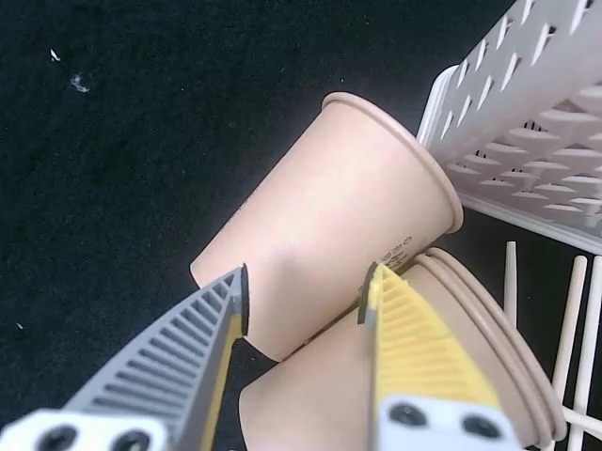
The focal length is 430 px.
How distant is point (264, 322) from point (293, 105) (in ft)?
0.378

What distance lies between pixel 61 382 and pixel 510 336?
0.181 m

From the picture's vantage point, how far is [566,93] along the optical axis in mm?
119

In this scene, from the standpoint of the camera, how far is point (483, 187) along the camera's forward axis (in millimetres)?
193

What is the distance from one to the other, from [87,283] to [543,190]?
0.660ft

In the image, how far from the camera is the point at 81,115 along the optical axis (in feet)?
0.685

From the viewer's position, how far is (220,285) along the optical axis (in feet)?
0.384

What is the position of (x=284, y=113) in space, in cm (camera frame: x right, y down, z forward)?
(-0.3, -5.4, 21.7)

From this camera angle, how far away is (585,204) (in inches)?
6.91

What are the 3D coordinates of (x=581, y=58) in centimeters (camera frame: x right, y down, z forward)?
(7.6, -4.2, 11.0)

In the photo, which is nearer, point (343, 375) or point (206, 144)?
point (343, 375)

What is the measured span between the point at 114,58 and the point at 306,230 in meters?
0.142

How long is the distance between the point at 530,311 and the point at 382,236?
0.112m

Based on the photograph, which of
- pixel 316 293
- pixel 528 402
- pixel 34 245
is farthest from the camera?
pixel 34 245

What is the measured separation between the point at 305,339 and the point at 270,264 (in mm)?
34

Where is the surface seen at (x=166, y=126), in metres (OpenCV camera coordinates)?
(-0.061, -0.046, 0.211)

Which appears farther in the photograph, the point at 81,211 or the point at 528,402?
the point at 81,211

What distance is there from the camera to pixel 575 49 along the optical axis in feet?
0.371

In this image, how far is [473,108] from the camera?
0.168 metres

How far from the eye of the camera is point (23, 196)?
0.658 feet

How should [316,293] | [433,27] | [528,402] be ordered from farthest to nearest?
[433,27]
[316,293]
[528,402]

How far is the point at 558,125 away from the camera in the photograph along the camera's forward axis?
0.131m

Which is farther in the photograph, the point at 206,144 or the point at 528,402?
the point at 206,144
